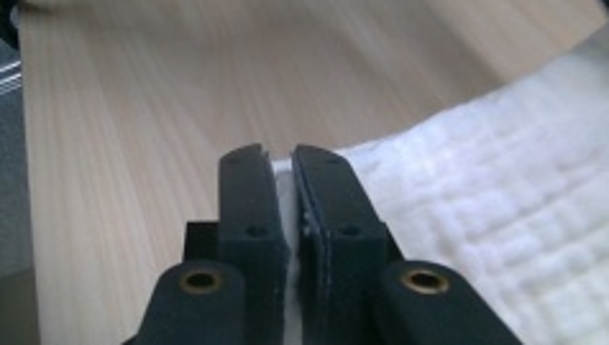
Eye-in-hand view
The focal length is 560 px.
From where this photo was taken, how far away is pixel x=188, y=210 in centimetres? Round it. Format: JSON
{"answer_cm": 18}
What depth does the camera see pixel x=602, y=14 at in centimetres? Round it. Format: JSON
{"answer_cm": 21}
What's nearer the camera in this picture, pixel x=331, y=192 or pixel x=188, y=26? Format: JSON
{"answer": "pixel x=331, y=192"}
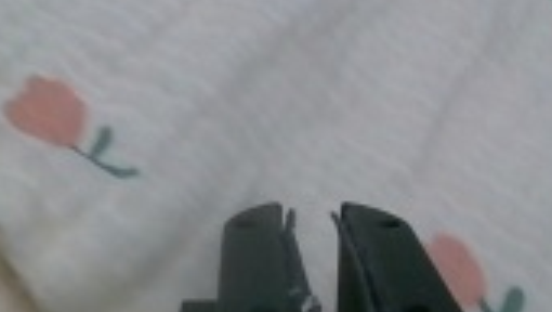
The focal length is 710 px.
From where this photo was taken, how far away is pixel x=170, y=69 in centimetres? Round it. Format: JSON
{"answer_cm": 15}
What depth does the camera see pixel x=365, y=284 at in centimetres? Round it. Format: JSON
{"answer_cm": 8}
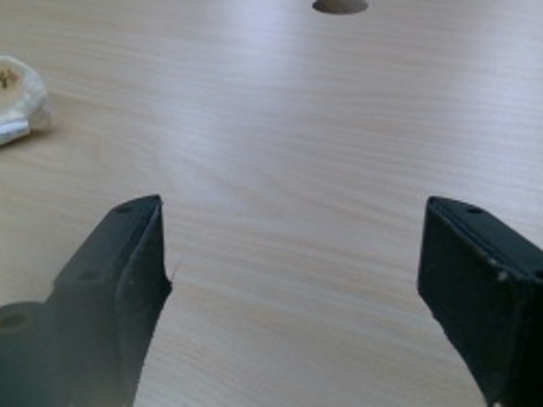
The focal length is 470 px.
From where this photo was taken, how far away is pixel x=20, y=18 in centimetres? Round it. Format: JSON
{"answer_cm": 43}
What depth does the camera see pixel x=251, y=388 at in centimetres? Round it. Format: JSON
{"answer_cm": 15}
